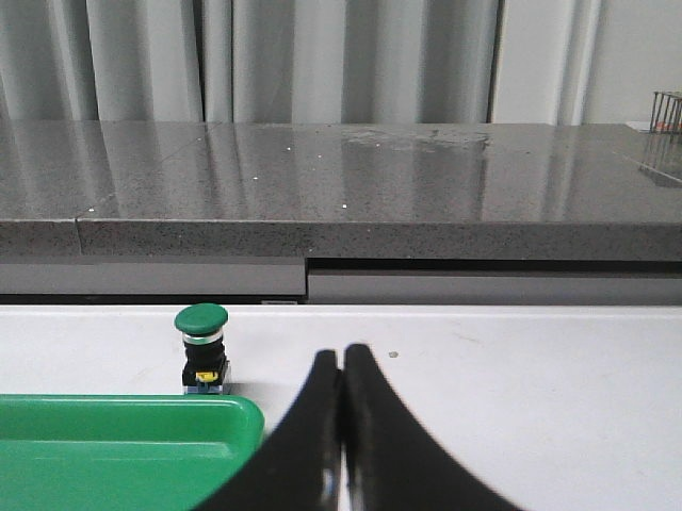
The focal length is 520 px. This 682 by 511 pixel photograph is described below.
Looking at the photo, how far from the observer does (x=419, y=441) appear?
7.6cm

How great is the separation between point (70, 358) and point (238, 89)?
722mm

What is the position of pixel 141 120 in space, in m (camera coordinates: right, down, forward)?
(-0.404, -0.252, 1.087)

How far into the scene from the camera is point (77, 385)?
435 mm

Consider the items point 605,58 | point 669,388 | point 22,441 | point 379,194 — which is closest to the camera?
point 22,441

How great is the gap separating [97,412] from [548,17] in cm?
102.7

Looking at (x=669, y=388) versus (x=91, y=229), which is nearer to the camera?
(x=669, y=388)

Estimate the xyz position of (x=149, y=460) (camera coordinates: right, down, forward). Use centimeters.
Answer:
(-12.8, 14.8, 36.1)

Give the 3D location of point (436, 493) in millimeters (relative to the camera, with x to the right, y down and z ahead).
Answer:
(12, 30, 63)

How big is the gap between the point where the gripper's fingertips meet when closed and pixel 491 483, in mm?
276

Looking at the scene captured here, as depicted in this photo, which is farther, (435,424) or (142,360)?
(142,360)

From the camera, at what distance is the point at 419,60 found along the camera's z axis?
1.058 meters

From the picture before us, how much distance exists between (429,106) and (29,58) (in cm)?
82.7

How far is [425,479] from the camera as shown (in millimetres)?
67

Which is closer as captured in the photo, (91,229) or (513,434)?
(513,434)

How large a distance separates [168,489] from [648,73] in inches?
44.35

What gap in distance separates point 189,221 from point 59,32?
0.760 metres

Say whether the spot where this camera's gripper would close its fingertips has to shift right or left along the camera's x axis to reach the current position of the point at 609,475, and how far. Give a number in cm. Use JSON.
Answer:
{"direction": "right", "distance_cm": 17.7}

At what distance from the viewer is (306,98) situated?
3.629ft

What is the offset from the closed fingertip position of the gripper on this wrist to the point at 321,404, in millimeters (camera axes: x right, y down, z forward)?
(-6, -5, -29)

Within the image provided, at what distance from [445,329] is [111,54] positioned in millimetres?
902

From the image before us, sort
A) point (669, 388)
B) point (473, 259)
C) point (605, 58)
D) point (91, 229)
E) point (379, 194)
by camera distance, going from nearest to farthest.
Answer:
point (669, 388) < point (91, 229) < point (473, 259) < point (379, 194) < point (605, 58)

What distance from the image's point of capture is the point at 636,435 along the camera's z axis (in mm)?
385

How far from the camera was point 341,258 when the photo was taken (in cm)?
57.0

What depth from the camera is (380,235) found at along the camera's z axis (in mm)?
522

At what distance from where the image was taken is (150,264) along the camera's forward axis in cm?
54.9

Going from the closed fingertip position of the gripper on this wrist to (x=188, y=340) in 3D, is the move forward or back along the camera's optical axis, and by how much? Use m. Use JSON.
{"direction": "forward", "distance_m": 0.266}
